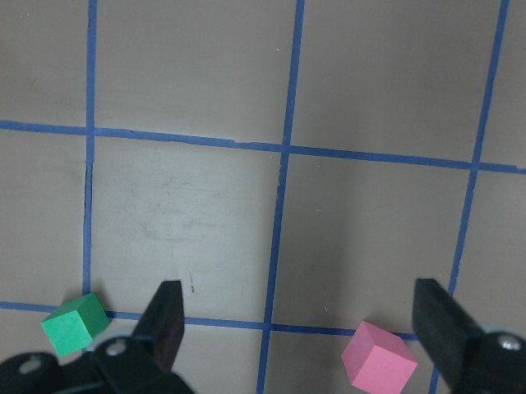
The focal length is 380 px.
**how much left or right till im lined up with the green cube at pixel (79, 319)
[cm]**
left by 24.0

**What distance is the pink cube at pixel (380, 364) from the robot's fingertips, in cm? Just the number.**
36.6

**how far up or down should you move the gripper, in its own frame, to line up on the green cube at pixel (79, 319), in cm?**
down by 16.4

